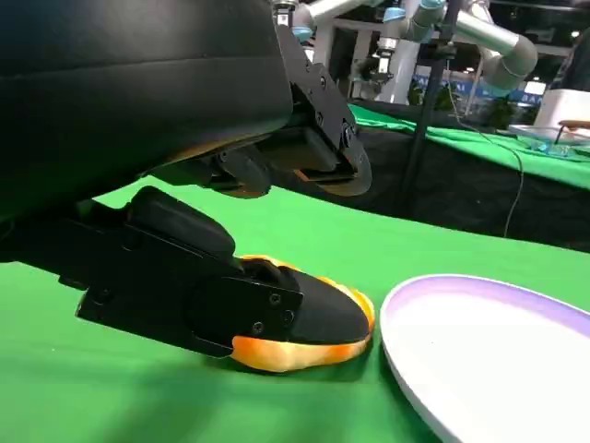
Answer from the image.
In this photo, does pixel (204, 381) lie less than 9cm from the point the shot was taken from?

No.

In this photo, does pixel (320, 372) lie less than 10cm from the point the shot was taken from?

No.

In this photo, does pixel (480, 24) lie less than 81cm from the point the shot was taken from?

No.

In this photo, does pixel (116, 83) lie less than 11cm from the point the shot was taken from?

Yes.

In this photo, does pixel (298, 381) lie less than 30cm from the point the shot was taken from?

Yes.

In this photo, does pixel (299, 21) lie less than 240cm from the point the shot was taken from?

Yes.

